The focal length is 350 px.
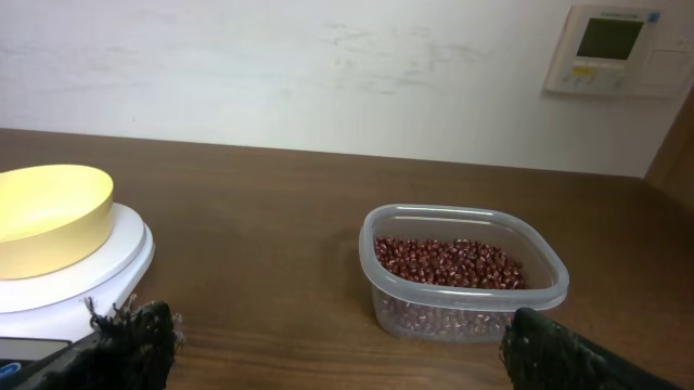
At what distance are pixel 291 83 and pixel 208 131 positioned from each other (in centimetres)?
17.0

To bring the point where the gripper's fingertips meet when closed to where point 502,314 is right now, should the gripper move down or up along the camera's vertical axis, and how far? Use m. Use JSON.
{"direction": "down", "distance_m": 0.054}

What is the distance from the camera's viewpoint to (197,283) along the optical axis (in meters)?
0.333

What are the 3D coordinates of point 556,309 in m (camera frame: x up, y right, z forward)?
(-0.112, 0.207, 0.339)

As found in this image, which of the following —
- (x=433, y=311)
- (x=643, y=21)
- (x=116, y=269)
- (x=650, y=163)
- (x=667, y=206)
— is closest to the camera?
(x=433, y=311)

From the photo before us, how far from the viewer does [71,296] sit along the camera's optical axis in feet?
0.883

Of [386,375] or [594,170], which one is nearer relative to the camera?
[386,375]

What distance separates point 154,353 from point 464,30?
57.8 cm

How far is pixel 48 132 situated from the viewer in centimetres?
60.9

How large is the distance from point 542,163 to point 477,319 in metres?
0.479

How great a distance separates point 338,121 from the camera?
23.75 inches

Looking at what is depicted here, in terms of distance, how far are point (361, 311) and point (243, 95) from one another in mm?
418

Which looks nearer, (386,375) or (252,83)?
(386,375)

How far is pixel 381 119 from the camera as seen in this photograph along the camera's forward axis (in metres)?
0.601

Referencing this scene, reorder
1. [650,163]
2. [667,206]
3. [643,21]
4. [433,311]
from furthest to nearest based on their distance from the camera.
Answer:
[650,163] > [667,206] > [643,21] > [433,311]

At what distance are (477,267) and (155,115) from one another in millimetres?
562

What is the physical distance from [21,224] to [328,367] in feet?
1.001

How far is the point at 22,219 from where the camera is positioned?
1.048 ft

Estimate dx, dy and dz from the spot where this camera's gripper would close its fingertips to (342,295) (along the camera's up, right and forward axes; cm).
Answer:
(-6.1, -0.2, 23.9)

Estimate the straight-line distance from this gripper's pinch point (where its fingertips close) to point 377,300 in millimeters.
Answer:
206

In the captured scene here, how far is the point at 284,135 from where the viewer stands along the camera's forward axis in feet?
2.022

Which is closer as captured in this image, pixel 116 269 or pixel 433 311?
pixel 433 311

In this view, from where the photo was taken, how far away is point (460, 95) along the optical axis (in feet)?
1.903

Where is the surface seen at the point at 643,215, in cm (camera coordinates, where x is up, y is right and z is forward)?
(-3.1, 45.0, 52.4)

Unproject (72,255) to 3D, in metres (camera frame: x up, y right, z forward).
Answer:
(-0.048, -0.214, 0.275)

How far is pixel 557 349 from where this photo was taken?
7.4cm

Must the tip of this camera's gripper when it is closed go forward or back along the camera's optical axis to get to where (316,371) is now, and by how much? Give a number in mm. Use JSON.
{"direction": "forward", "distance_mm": 171}
